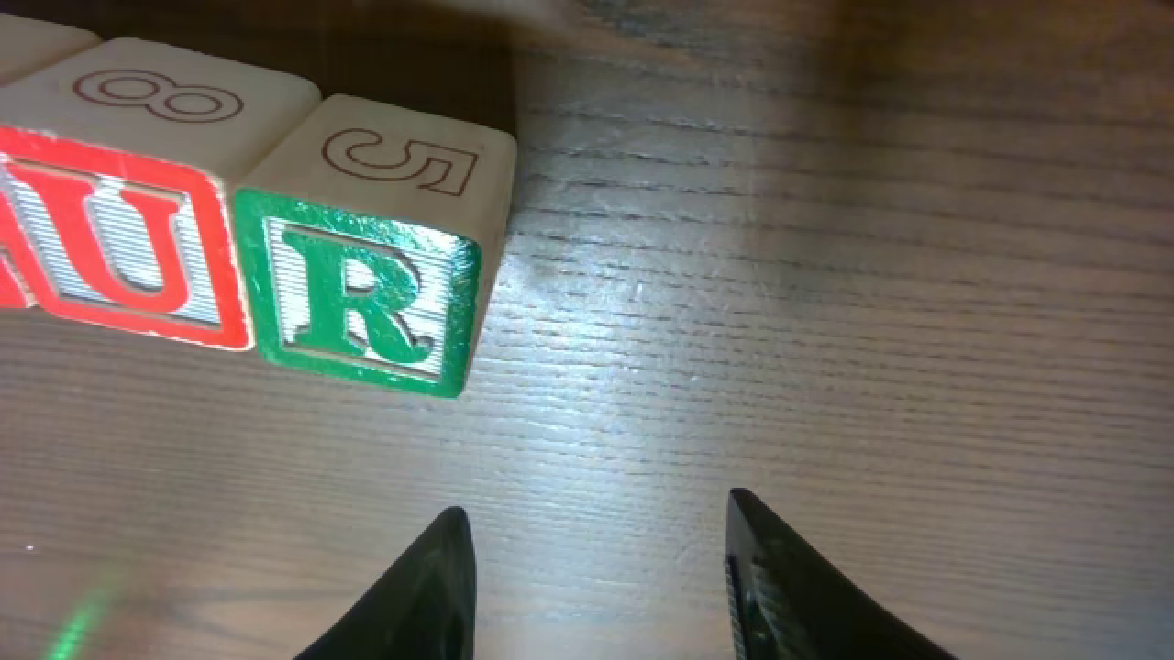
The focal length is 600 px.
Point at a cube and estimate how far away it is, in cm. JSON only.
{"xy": [373, 202], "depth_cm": 7.0}
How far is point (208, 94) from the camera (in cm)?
7.8
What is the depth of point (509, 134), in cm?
9.3
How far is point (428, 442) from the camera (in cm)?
14.6
